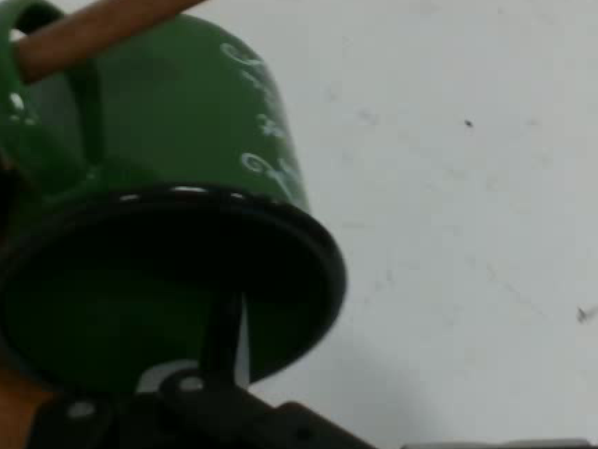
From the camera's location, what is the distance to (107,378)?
0.730ft

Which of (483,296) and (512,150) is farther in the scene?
(512,150)

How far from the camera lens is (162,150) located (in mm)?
190

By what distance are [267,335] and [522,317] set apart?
0.128 m

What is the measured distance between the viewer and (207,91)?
21.0 centimetres

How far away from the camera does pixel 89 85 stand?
0.202 m

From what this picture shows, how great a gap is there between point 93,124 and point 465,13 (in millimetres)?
271

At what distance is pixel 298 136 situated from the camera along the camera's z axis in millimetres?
362

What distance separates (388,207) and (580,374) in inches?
3.79

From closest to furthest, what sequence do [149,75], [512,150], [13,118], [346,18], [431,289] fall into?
[13,118], [149,75], [431,289], [512,150], [346,18]

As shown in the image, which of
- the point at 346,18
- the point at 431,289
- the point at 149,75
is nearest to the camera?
the point at 149,75

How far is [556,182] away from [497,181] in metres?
0.026

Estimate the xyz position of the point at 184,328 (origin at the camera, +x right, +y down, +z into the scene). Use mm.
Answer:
(-32, 29, 233)

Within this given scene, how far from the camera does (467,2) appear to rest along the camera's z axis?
1.388ft

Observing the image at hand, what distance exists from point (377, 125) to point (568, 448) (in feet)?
0.868

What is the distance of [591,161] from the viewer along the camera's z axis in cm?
36.8

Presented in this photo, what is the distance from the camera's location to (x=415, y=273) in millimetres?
327

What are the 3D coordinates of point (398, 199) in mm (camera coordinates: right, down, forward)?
(41, -10, 348)

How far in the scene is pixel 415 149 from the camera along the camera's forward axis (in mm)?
365

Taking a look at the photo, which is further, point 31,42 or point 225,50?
point 225,50

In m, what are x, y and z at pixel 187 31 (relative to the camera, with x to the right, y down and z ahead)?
(-0.030, -0.052, 0.225)

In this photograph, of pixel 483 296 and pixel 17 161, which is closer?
pixel 17 161

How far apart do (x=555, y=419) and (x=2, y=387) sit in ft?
0.617
